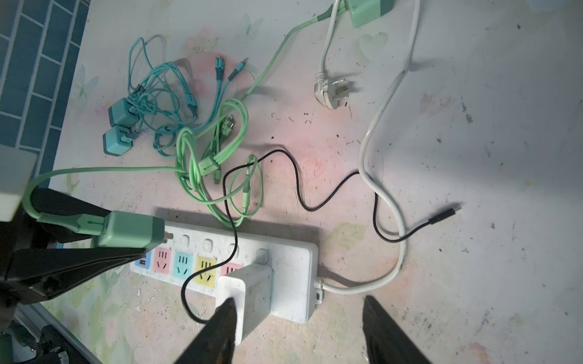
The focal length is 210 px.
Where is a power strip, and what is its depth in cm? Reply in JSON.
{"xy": [197, 247], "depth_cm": 28.2}
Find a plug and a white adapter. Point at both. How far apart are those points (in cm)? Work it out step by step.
Plug: pixel (329, 91), depth: about 24.3 cm
White adapter: pixel (247, 284), depth: about 19.1 cm
Offset across the image: about 20.9 cm
Depth offset = 24.3 - 19.1 = 5.2 cm
Straight-line distance = sqrt(offset across the image^2 + depth offset^2) = sqrt(20.9^2 + 5.2^2) = 21.5 cm
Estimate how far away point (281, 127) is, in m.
0.286
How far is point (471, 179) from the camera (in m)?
0.204
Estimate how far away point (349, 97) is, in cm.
25.5
